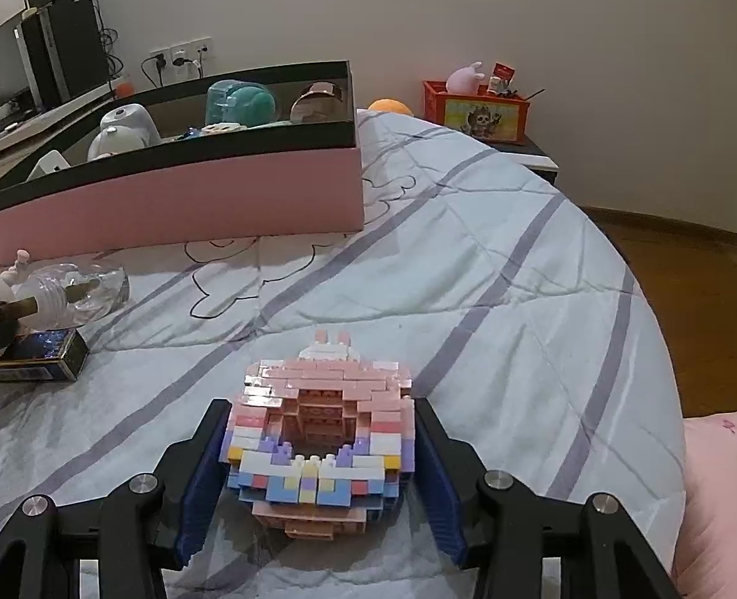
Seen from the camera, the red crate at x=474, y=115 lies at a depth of 1.111 m.
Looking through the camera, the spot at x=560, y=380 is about 0.126 m away.
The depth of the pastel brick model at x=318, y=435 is 0.108 m.
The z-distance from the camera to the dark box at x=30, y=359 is 0.118 m.
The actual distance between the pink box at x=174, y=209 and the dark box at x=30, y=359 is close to 0.109 m.
